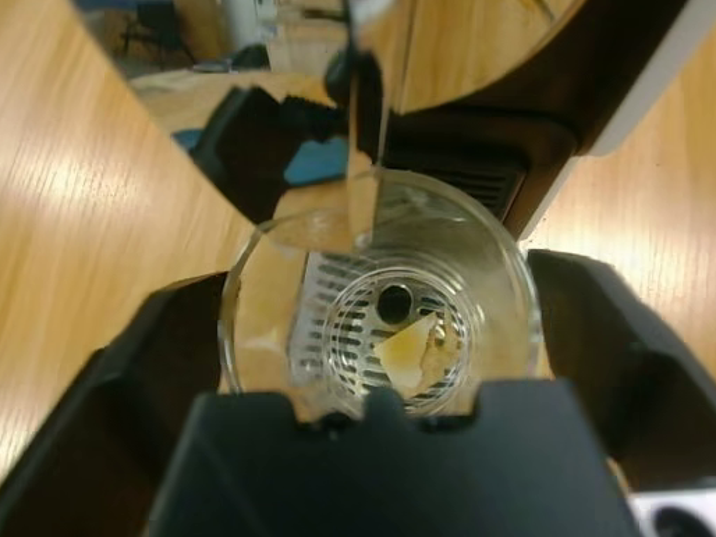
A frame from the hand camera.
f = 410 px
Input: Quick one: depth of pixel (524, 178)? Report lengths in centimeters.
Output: 9.8 centimeters
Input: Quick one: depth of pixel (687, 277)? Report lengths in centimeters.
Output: 18.1 centimeters
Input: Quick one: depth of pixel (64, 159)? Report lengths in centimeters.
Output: 25.8 centimeters
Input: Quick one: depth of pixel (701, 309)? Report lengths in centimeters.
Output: 17.7 centimeters
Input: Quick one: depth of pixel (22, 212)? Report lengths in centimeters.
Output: 25.3 centimeters
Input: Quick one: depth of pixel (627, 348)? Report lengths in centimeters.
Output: 7.1 centimeters
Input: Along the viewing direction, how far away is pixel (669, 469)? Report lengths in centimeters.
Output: 6.4 centimeters
